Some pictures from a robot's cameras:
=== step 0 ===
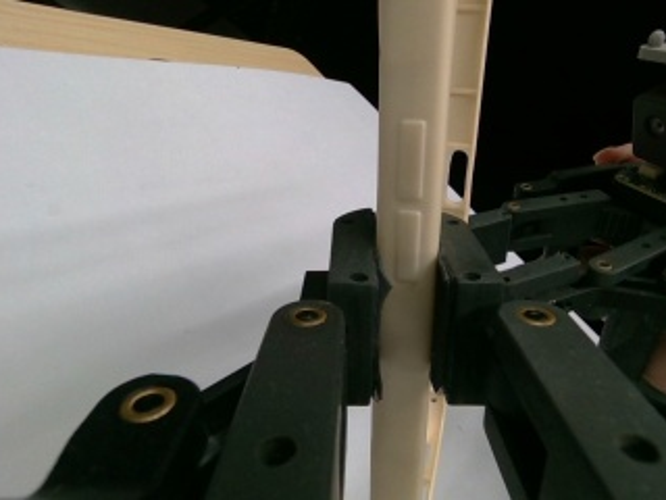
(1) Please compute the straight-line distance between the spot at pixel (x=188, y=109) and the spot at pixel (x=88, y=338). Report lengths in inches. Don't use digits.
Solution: Nine inches.
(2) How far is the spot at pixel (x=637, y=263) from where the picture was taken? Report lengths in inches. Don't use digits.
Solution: Six inches.
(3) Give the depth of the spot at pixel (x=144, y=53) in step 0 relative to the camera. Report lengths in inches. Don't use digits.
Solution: Seventeen inches.
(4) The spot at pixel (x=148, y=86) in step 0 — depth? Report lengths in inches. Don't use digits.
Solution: Fourteen inches.
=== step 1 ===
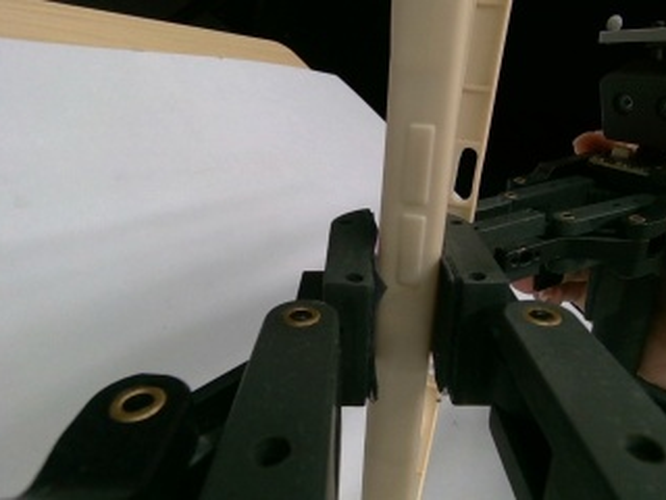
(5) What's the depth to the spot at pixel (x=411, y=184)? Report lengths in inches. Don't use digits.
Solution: Three inches.
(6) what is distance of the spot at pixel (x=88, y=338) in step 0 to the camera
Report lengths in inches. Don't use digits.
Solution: Nine inches.
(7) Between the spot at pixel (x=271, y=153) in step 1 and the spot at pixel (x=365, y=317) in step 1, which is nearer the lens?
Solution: The spot at pixel (x=365, y=317) in step 1.
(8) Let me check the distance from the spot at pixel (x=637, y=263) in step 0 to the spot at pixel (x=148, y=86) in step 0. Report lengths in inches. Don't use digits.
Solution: Fourteen inches.
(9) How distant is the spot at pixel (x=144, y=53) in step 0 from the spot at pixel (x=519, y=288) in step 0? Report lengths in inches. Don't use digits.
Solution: Sixteen inches.
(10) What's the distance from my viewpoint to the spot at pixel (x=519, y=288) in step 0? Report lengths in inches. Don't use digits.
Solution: Six inches.
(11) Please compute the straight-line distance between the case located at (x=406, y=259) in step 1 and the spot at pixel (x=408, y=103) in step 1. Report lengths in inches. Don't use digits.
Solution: One inch.
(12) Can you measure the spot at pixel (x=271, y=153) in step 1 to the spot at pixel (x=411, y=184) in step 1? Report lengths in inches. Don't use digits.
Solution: Thirteen inches.
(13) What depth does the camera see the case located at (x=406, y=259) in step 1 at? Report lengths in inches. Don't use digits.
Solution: Three inches.
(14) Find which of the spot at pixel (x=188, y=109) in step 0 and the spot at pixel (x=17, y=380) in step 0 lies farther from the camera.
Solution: The spot at pixel (x=188, y=109) in step 0.
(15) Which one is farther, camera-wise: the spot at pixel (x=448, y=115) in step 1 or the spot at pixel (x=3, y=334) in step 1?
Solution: The spot at pixel (x=3, y=334) in step 1.
